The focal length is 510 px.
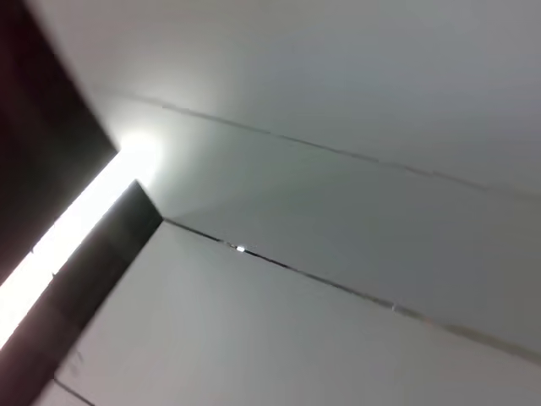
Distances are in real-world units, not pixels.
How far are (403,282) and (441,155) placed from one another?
339mm

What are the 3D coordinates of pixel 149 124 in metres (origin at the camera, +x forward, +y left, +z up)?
(0.901, 0.223, 0.139)

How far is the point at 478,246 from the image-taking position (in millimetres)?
670

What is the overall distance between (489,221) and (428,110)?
177 millimetres

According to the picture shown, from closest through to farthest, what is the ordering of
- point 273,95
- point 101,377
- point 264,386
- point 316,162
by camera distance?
point 273,95 < point 316,162 < point 264,386 < point 101,377

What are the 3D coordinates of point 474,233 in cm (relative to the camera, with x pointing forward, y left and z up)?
(65.3, -25.1, -3.8)

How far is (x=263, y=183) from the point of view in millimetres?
844

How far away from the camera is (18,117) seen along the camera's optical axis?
1.812 meters

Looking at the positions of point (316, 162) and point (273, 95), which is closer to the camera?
point (273, 95)

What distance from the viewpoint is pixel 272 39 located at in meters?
0.570

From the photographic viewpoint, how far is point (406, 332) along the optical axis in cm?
91.1

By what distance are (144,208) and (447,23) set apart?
273.1cm

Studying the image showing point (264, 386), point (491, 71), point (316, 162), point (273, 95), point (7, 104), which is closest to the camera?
point (491, 71)

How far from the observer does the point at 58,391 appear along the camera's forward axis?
1.051m

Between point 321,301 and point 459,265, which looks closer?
point 459,265

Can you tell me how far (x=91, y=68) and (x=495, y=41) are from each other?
0.647m

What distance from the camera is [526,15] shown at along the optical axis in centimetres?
39.9

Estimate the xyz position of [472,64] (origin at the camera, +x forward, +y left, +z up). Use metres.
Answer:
(0.459, -0.174, 0.124)

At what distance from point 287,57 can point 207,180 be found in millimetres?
412

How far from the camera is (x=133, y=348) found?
105.7cm

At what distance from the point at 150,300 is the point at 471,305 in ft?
2.154

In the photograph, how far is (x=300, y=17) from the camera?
20.64 inches

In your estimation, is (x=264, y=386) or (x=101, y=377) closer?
(x=264, y=386)
